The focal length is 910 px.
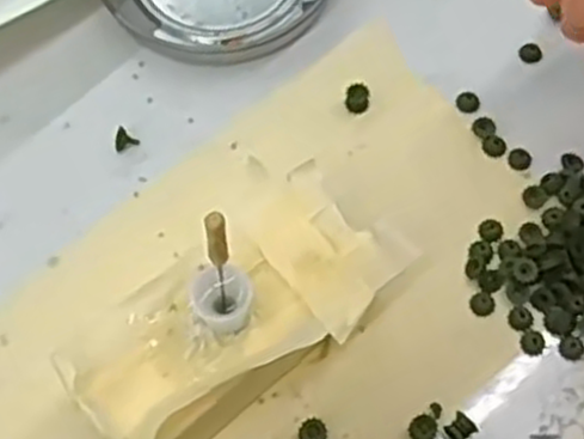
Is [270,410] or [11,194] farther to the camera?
[11,194]

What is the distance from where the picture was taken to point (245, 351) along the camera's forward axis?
225 millimetres

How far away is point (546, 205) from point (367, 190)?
54 millimetres

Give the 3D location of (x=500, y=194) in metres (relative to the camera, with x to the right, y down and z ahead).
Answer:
(0.063, -0.008, 0.274)

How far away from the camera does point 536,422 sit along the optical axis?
248mm

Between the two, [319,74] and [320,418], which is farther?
[319,74]

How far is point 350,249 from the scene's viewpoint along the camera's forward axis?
23.3 cm

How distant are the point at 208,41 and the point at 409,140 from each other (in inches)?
2.86

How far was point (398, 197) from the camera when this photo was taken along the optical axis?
275 mm

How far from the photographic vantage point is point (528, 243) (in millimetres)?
266

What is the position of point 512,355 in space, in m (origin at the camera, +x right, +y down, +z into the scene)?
(0.063, 0.039, 0.255)

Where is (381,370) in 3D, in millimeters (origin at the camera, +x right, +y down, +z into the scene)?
(25, 43, 255)

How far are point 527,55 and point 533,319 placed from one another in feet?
0.289

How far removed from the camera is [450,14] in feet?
0.987

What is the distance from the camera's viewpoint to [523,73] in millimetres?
289

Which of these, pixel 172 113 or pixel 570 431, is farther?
pixel 172 113

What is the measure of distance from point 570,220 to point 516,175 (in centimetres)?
2.3

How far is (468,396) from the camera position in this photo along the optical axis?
9.88 inches

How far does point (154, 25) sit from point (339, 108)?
0.219ft

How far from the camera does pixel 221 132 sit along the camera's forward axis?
0.936 ft

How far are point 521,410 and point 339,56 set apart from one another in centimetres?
12.4
